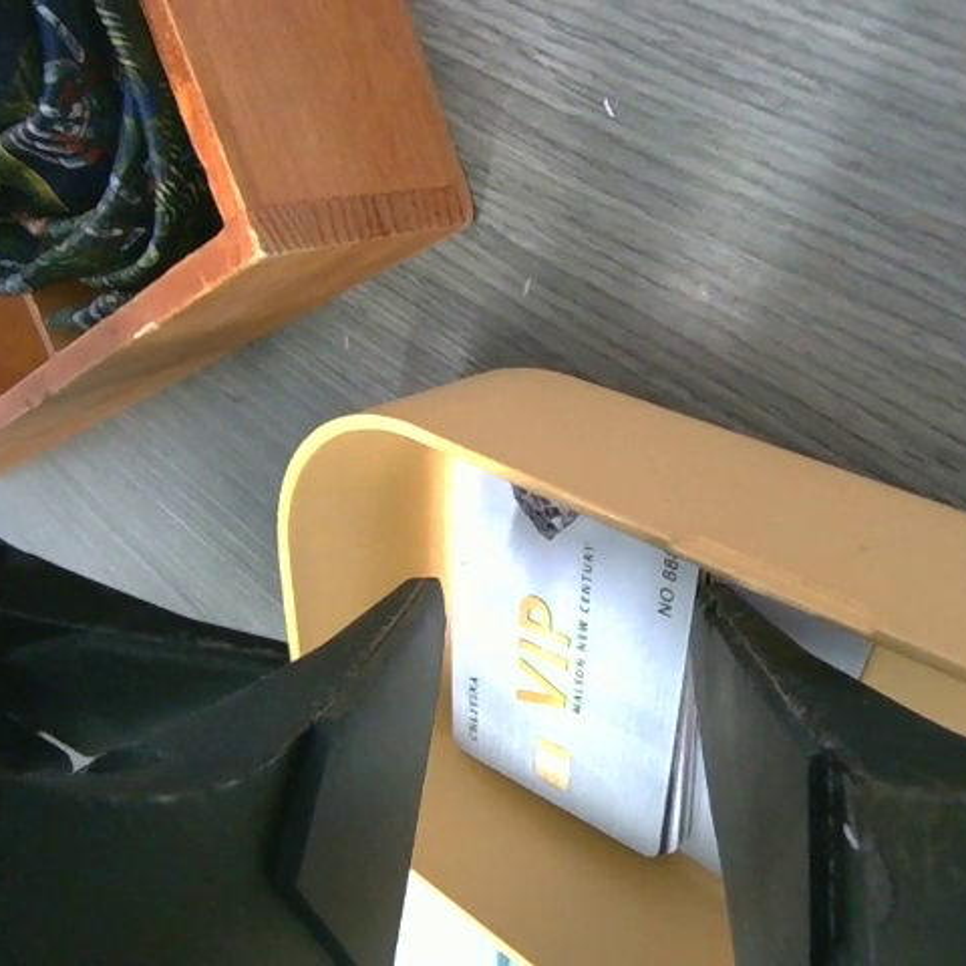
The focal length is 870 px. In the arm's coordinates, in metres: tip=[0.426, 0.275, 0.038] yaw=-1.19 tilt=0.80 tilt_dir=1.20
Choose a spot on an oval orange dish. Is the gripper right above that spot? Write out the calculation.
Oval orange dish: at (783, 544)
Spot straight below the gripper: (596, 578)
Gap right in the image ≈ 0.043 m
Gap up in the image ≈ 0.024 m
Image right, in the arm's axes = (cos(yaw), sin(yaw)) = (cos(-1.19), sin(-1.19)) = (0.372, -0.928)
Image up, in the arm's axes = (-sin(yaw), cos(yaw)) = (0.928, 0.372)
Move = gap right × image right + gap up × image up = 0.043 × (0.372, -0.928) + 0.024 × (0.928, 0.372) = (0.038, -0.031) m
Goal = tip + move = (0.426, 0.275) + (0.038, -0.031) = (0.464, 0.244) m
Length of the move = √(0.038² + (-0.031)²) = 0.049 m
Lined up (within 0.02 m)? 0.049 ≥ 0.02, so no
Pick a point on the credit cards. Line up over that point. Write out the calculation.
Credit cards: at (582, 705)
Spot straight below the gripper: (596, 578)
Gap right in the image ≈ -0.003 m
Gap up in the image ≈ -0.028 m
Image right, in the arm's axes = (cos(yaw), sin(yaw)) = (cos(-1.19), sin(-1.19)) = (0.372, -0.928)
Image up, in the arm's axes = (-sin(yaw), cos(yaw)) = (0.928, 0.372)
Move = gap right × image right + gap up × image up = -0.003 × (0.372, -0.928) + (-0.028) × (0.928, 0.372) = (-0.027, -0.008) m
Goal = tip + move = (0.426, 0.275) + (-0.027, -0.008) = (0.399, 0.267) m
Length of the move = √((-0.027)² + (-0.008)²) = 0.028 m
Lined up to begin with (within 0.02 m)? 0.028 ≥ 0.02, so no
